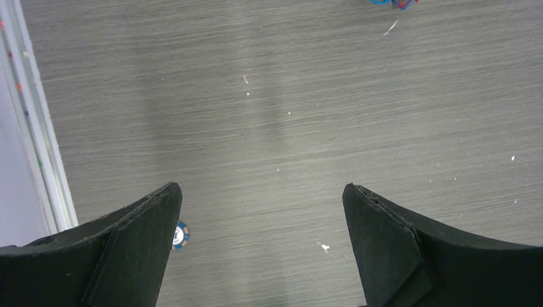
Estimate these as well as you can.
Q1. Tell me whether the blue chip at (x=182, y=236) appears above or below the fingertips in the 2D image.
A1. below

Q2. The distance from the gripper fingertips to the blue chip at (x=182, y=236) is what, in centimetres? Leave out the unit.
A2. 26.2

